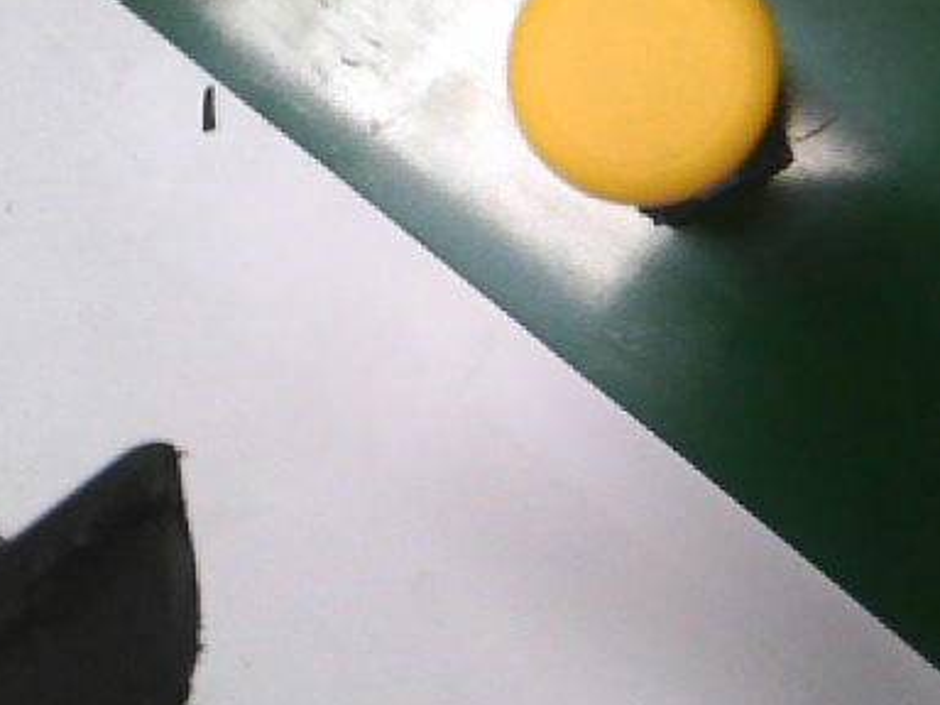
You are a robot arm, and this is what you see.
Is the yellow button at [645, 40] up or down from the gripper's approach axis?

up

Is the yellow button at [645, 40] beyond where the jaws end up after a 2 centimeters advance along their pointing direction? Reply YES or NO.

YES

